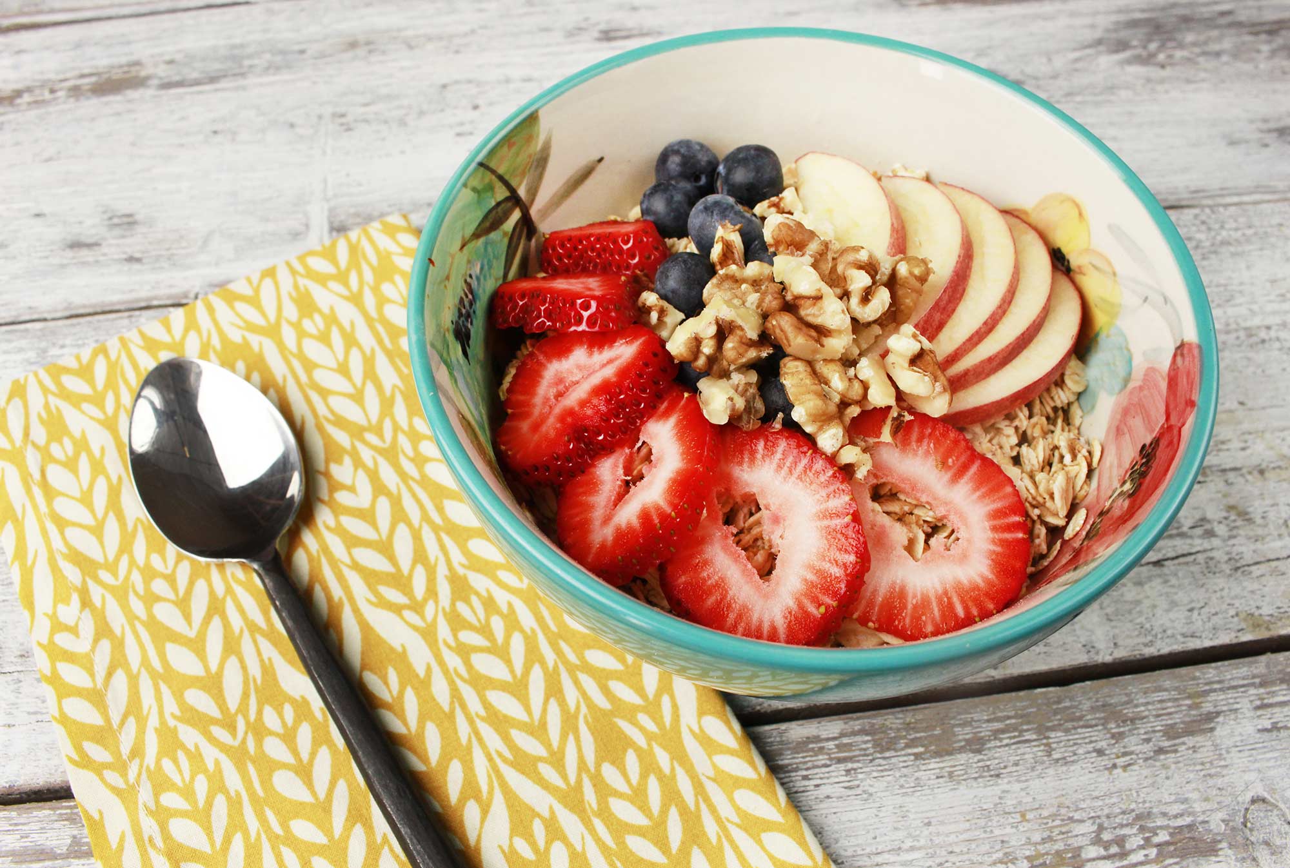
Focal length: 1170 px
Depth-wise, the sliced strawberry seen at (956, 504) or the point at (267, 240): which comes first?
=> sliced strawberry seen at (956, 504)
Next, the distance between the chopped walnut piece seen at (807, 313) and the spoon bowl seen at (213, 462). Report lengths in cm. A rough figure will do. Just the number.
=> 13
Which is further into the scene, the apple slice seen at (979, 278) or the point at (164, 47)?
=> point at (164, 47)
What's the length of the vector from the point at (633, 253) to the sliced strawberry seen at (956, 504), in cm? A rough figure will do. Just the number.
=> 8
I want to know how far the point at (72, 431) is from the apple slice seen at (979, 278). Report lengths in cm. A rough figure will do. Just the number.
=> 21
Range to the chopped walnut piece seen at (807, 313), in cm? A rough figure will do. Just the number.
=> 23
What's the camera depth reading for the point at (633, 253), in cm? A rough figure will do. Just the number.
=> 24
